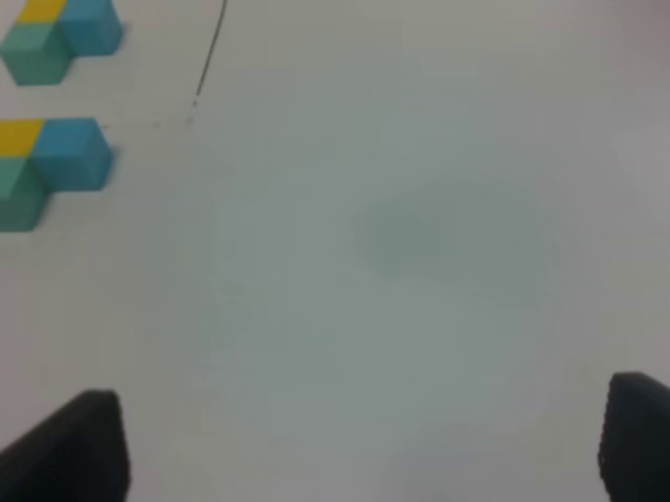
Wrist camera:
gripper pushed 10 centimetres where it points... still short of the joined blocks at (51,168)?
yep

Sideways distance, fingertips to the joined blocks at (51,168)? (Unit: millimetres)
176 millimetres left

